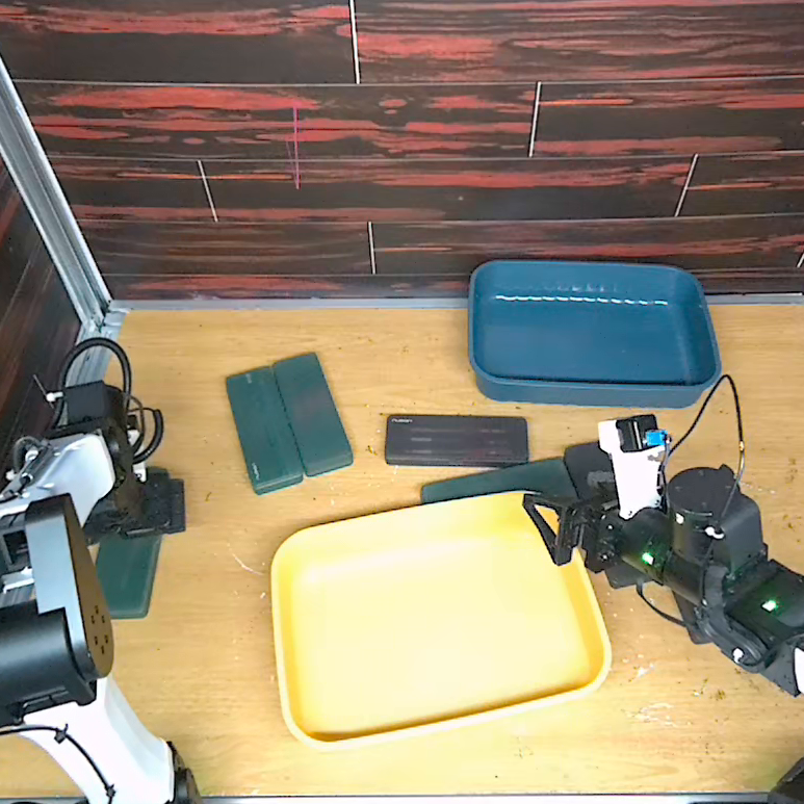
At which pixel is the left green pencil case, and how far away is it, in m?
(266, 435), 1.044 m
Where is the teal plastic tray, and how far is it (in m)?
(606, 336), 1.212 m
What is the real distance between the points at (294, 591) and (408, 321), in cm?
47.4
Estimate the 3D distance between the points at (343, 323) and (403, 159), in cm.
28.7
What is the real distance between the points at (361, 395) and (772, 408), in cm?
59.2
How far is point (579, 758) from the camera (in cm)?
80.7
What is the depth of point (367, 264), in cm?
119.8
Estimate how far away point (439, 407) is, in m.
1.100
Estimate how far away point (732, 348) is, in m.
1.165
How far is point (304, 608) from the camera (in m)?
0.898
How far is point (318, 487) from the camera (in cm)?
102.1
